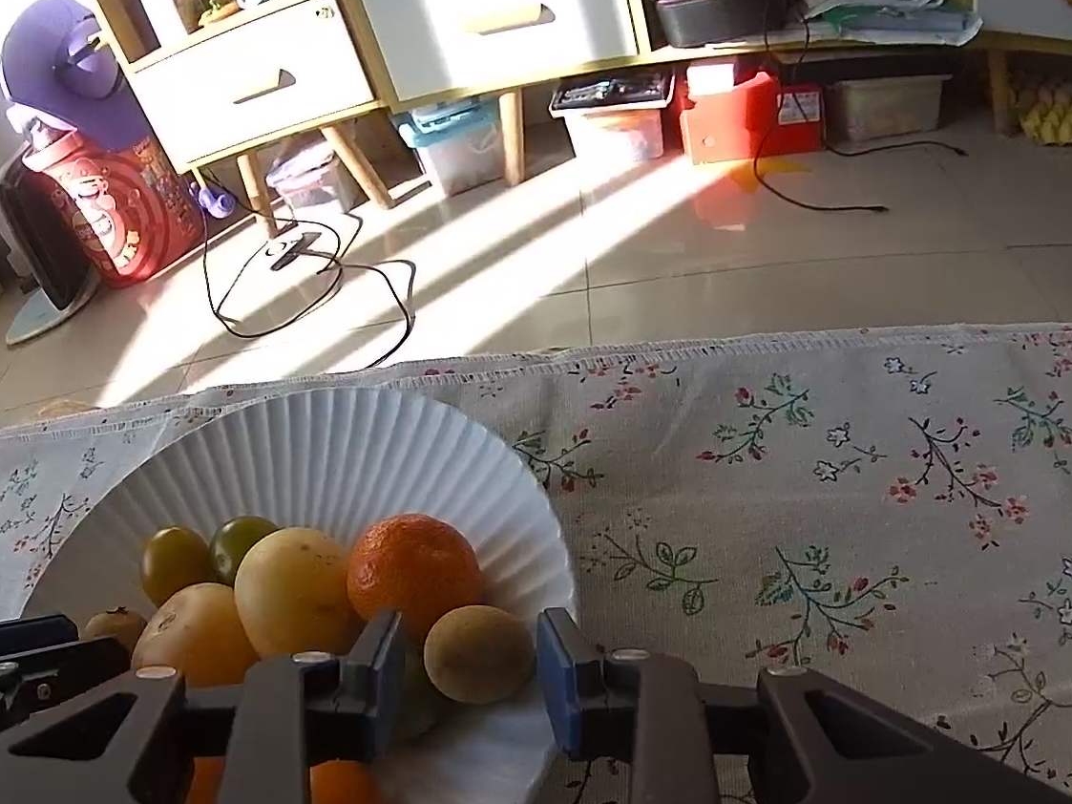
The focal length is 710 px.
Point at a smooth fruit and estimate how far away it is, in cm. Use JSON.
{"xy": [411, 563], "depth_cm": 18.9}
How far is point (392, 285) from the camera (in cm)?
99.1
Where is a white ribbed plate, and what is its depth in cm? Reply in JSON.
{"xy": [337, 460], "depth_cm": 26.1}
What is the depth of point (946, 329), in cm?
25.5
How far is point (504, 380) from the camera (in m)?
0.30
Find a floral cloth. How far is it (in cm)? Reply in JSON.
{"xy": [989, 529], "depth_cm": 19.3}
